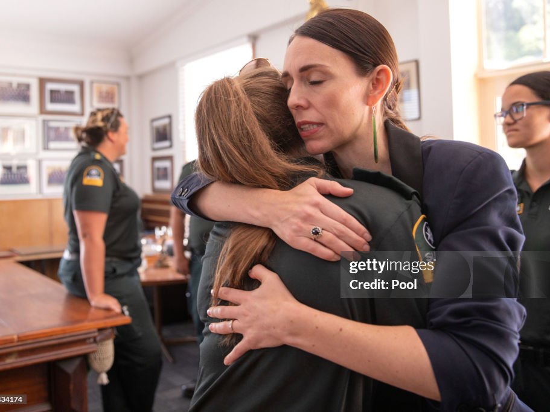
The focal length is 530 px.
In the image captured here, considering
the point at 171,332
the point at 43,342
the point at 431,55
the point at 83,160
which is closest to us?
the point at 43,342

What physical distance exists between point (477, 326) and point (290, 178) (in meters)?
0.47

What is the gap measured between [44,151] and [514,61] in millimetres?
6574

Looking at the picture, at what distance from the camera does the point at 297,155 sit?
4.10ft

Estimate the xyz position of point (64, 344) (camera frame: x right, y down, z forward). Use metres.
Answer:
(-0.85, 0.56, 2.15)

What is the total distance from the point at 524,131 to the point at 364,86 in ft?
4.31

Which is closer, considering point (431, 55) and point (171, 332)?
point (431, 55)

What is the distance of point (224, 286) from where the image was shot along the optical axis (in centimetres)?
109

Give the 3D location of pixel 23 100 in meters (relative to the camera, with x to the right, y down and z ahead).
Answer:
(-3.62, -1.52, 7.66)

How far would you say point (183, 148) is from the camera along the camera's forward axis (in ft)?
23.8

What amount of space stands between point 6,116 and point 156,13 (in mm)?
2659

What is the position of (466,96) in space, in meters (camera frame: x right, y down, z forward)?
(1.33, -0.76, 3.67)

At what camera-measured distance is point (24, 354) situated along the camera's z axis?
6.67 feet

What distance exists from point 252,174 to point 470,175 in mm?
432

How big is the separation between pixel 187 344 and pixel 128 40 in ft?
16.3

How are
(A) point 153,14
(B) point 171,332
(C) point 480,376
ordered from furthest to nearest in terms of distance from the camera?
(A) point 153,14 > (B) point 171,332 > (C) point 480,376

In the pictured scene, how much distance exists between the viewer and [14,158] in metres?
7.66

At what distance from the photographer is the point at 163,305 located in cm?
563

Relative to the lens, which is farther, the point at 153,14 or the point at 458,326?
the point at 153,14

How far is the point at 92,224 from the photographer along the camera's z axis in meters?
2.70

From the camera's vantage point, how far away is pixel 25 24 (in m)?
7.07

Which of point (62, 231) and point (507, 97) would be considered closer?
point (507, 97)

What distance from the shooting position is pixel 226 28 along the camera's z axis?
6.12 metres
